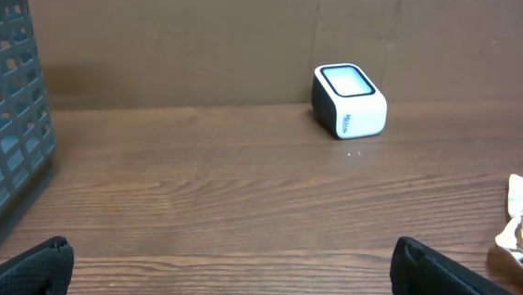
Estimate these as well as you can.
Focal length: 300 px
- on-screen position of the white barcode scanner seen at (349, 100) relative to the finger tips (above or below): above
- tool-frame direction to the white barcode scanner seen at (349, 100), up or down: down
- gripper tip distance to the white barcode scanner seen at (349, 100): 440 mm
